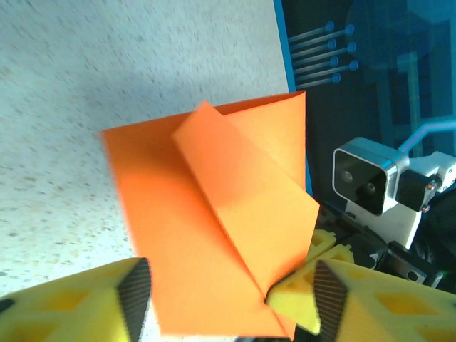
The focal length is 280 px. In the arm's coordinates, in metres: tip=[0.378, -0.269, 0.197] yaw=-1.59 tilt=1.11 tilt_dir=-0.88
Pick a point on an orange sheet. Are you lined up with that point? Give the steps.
Orange sheet: pixel (195, 199)
Spot straight below the gripper: (18, 239)
Error right in the picture ~ 0.013 m
Error up in the picture ~ 0.025 m
Picture right, in the arm's axes = (cos(yaw), sin(yaw)) = (cos(-1.59), sin(-1.59)) = (-0.019, -1.000)
Picture up, in the arm's axes = (-sin(yaw), cos(yaw)) = (1.000, -0.019)
Move = error right * picture right + error up * picture up = 0.013 * (-0.019, -1.000) + 0.025 * (1.000, -0.019) = (0.025, -0.013) m
Target = tip + move = (0.378, -0.269) + (0.025, -0.013) = (0.403, -0.282) m
Distance to move = sqrt(0.025**2 + (-0.013)**2) = 0.028 m
Lined up (within 0.02 m)? 0.028 >= 0.02, so no
